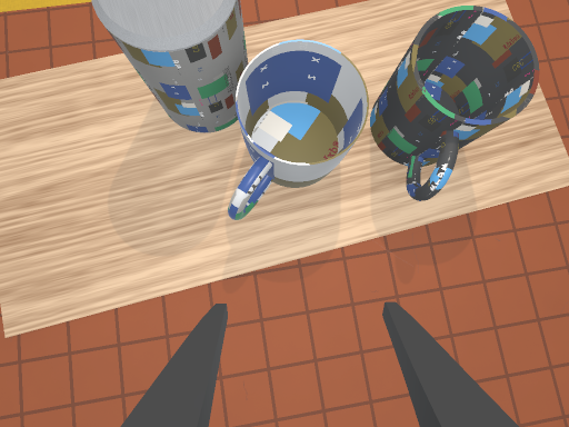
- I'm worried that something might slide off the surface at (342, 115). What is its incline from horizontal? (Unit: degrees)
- 86 deg
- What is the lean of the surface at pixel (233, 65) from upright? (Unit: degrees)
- 0 deg
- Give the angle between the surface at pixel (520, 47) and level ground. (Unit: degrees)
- 89 deg
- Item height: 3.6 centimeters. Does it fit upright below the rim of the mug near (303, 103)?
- yes
